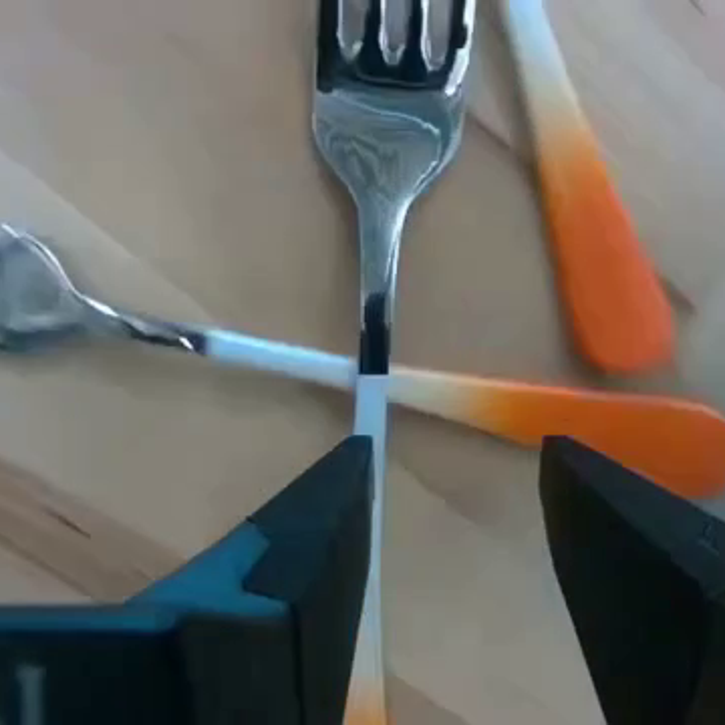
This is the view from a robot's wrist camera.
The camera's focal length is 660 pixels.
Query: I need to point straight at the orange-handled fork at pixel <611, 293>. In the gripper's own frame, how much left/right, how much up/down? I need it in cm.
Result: Right by 2.7 centimeters, then up by 2.5 centimeters
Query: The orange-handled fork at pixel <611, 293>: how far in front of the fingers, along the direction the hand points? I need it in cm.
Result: 2.2 centimeters
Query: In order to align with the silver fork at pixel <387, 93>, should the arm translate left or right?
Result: Left
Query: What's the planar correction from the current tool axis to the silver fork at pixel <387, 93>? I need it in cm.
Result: Left by 1.4 centimeters, then up by 5.9 centimeters
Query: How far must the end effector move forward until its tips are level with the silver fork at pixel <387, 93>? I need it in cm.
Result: 2.4 centimeters
